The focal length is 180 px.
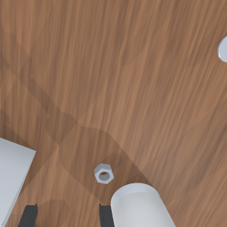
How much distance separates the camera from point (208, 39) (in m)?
0.18

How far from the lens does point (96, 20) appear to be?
0.16 m

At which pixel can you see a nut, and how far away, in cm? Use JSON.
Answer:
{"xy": [105, 176], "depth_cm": 21.1}

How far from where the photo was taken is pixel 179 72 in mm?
189

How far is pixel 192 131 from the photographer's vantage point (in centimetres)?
21.3

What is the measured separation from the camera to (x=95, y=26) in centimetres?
16.2

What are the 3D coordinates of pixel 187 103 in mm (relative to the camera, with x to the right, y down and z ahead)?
(72, -9, 201)

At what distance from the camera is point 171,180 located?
231 millimetres

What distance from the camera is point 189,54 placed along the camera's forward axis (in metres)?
0.18

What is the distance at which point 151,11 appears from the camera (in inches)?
6.56

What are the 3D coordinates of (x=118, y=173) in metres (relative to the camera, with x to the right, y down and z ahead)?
(0.003, 0.071, 0.217)
